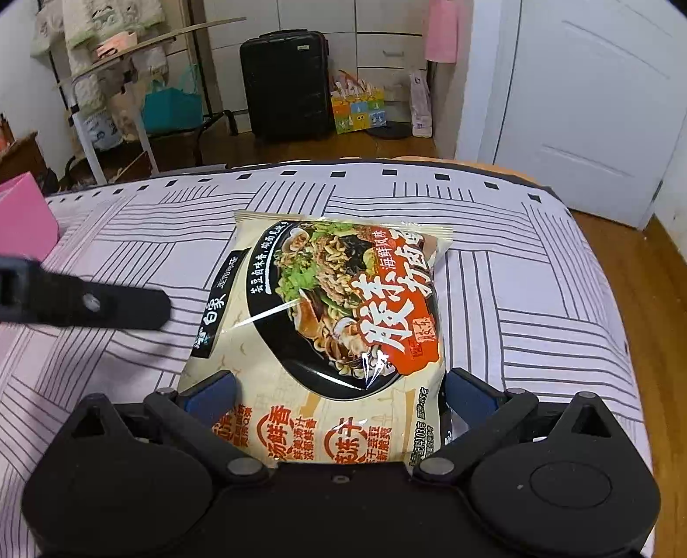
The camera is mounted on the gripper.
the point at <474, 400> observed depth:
9.9 cm
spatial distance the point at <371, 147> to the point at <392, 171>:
117.3 cm
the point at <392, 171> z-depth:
33.2 cm
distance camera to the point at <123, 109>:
113.0 cm
